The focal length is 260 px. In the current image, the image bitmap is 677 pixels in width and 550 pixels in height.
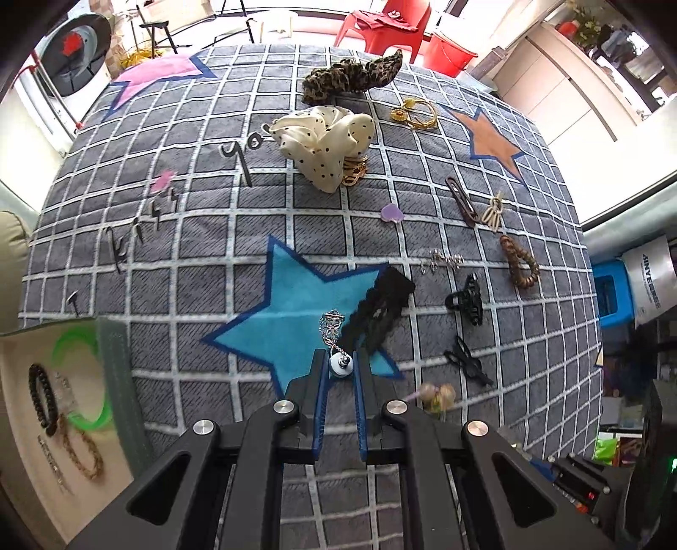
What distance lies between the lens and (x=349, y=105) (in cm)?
23.1

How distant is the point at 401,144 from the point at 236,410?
0.895 feet

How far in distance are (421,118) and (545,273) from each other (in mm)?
235

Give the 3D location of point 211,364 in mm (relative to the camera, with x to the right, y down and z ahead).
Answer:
(-86, 50, 153)

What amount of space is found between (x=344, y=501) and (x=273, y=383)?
10.8cm

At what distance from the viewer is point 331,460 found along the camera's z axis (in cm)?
15.4

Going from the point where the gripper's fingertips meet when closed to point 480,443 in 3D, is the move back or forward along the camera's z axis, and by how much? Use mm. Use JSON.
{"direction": "back", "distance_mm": 76}

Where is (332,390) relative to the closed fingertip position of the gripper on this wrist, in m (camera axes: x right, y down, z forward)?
(-0.006, 0.033, 0.036)

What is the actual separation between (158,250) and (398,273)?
0.181 meters

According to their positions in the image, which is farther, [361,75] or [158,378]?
[361,75]

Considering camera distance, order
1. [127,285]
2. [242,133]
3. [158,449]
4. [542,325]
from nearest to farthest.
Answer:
[158,449]
[127,285]
[242,133]
[542,325]

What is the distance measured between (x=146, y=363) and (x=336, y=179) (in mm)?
195

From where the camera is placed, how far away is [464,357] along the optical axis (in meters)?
0.191

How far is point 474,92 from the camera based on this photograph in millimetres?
310

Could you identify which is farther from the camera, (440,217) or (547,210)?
(547,210)

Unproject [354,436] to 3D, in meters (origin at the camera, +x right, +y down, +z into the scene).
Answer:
(0.009, 0.102, 0.161)

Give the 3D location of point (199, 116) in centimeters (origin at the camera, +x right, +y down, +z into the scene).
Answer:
(-14.4, -17.6, 19.3)

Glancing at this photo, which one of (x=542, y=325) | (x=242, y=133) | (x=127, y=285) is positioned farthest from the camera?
(x=542, y=325)

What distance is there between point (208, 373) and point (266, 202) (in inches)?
5.16

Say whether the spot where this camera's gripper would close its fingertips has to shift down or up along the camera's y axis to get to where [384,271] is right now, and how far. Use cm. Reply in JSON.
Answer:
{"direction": "up", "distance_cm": 4.8}

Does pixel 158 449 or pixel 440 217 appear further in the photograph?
pixel 440 217

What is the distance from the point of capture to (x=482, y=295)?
8.25 inches

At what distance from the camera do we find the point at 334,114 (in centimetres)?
19.4

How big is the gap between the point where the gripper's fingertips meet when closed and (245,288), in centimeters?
8.4

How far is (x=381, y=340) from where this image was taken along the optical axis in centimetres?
17.9

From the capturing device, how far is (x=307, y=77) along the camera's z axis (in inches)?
8.03

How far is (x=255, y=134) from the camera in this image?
0.655 ft
